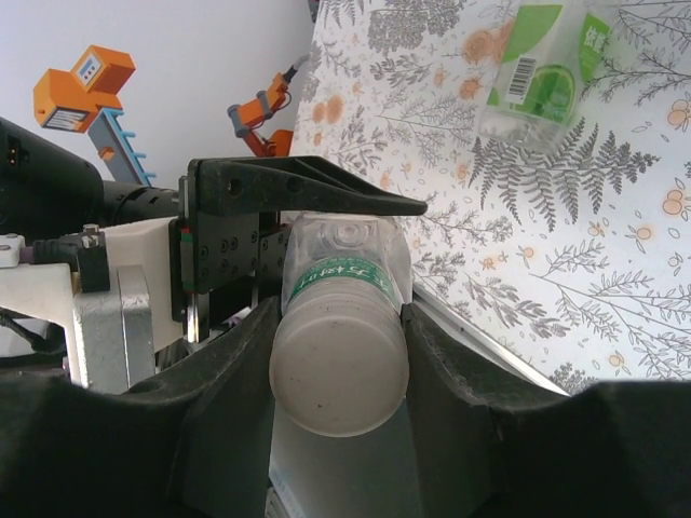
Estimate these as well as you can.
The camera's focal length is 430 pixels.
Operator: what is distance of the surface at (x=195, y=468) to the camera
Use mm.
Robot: ~64 millimetres
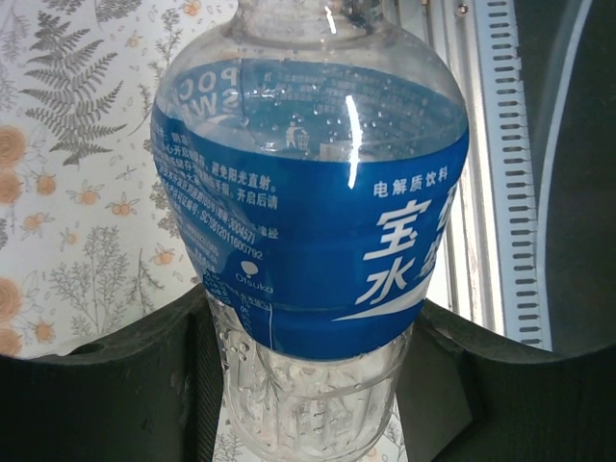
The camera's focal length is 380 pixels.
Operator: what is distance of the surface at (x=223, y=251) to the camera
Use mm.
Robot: ~70 millimetres
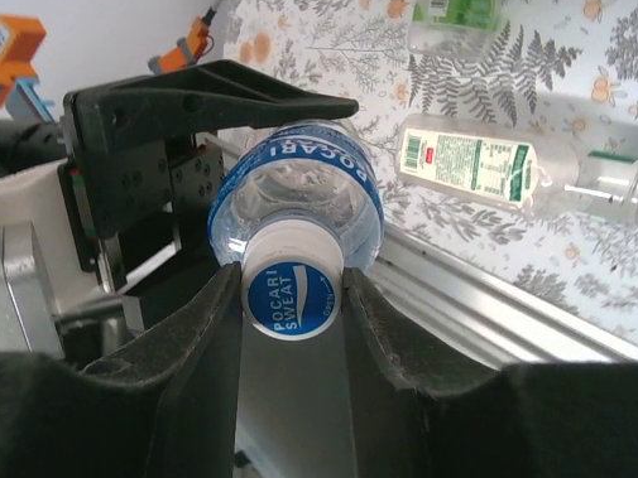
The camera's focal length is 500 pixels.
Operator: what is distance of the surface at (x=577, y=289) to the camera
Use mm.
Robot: ~385 millimetres
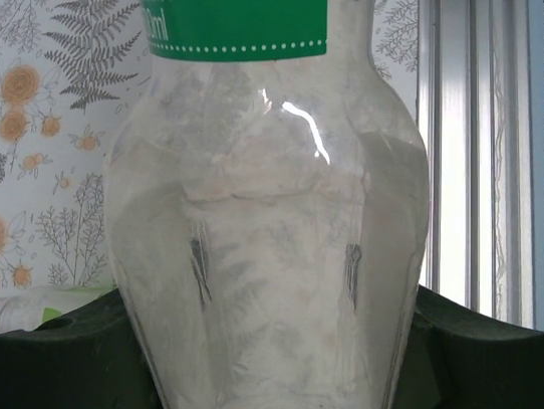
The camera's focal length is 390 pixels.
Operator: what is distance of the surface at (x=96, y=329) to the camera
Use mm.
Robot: ~71 millimetres
